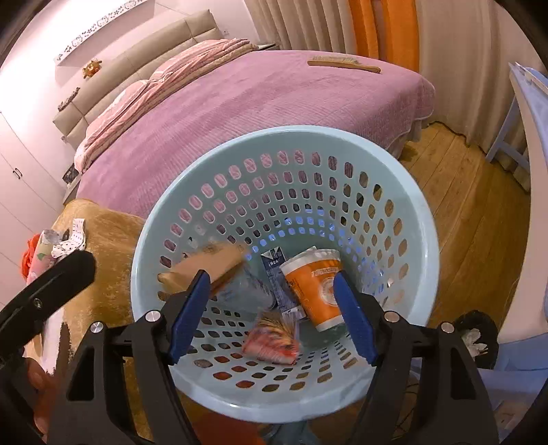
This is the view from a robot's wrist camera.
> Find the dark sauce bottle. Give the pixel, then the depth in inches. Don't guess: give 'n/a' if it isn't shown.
n/a
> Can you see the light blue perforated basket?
yep
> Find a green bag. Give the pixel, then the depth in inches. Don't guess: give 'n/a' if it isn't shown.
n/a
